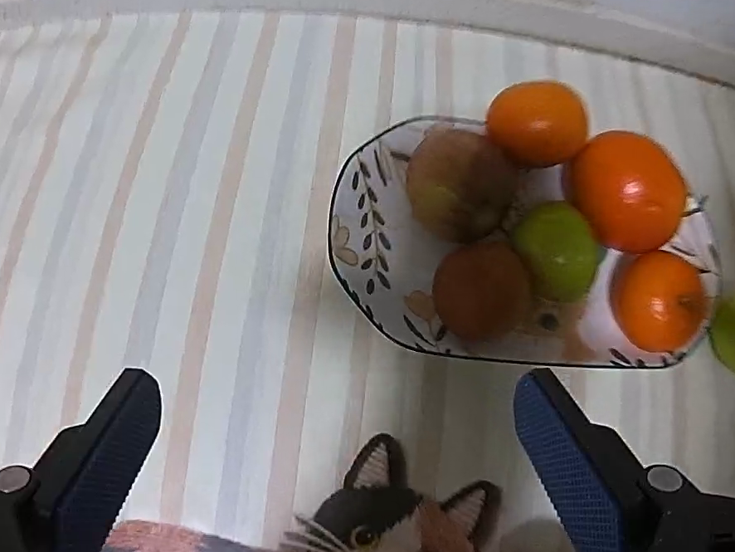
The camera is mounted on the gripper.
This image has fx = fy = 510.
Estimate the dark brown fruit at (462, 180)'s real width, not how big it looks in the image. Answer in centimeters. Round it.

6cm

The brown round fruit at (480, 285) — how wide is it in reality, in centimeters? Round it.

5cm

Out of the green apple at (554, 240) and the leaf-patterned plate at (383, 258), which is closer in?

the green apple

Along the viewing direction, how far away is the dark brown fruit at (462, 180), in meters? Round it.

0.26m

